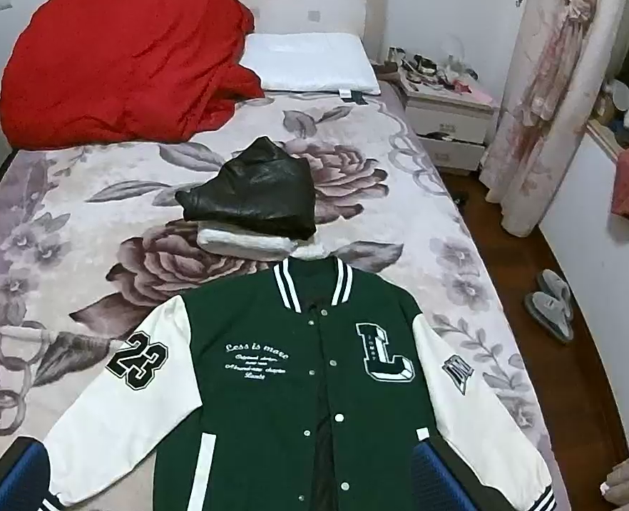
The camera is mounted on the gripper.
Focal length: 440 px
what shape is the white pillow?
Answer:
roughly rectangular
Depth to the point at (596, 270), please. A rough figure will do.
Answer:
1423 millimetres
If you measured straight from the red quilt @ (124, 70) to the white pillow @ (309, 63) with a ruler, what would you get? A rough figure will do.
Answer:
678 millimetres
Need depth of the red quilt @ (124, 70) from the camera. A rough figure will do.
Answer:
1156 millimetres
Of the two, the point at (598, 408) and the point at (152, 198), which is closest to the camera?
Answer:
The point at (152, 198)
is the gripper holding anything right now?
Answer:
no, its fingers are wide apart with nothing held between them.
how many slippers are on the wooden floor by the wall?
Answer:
there are two slippers on the floor.
